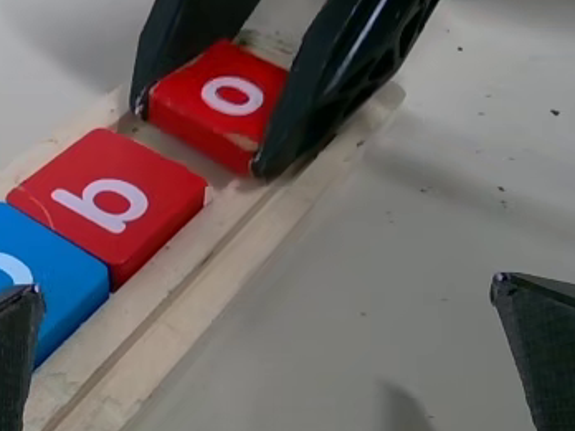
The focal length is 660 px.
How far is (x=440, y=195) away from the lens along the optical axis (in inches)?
6.52

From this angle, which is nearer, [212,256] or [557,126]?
[212,256]

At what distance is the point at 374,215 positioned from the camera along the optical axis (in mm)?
157

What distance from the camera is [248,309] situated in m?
0.132

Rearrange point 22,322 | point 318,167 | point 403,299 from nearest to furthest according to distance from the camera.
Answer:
point 22,322
point 403,299
point 318,167

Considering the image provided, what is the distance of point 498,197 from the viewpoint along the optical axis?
6.64 inches

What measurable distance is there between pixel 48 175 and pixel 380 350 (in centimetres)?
7.8

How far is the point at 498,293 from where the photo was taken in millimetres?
104

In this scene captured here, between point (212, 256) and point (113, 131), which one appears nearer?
point (212, 256)

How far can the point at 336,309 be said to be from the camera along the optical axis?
0.135 metres

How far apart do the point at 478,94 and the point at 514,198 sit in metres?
0.044

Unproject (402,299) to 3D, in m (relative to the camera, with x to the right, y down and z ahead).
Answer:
(0.024, 0.018, 0.140)

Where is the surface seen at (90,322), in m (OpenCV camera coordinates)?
(-0.037, 0.020, 0.119)

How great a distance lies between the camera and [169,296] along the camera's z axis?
0.127m

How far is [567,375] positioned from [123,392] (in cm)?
7.0

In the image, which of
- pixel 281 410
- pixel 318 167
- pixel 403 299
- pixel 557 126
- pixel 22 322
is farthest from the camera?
pixel 557 126

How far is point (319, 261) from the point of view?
0.144m

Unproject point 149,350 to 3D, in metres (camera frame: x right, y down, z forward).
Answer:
(-0.026, 0.025, 0.118)

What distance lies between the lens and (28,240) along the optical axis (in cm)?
12.1

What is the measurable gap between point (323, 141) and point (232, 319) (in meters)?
0.059

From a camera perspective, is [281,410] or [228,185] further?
[228,185]

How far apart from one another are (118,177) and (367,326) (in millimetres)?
61
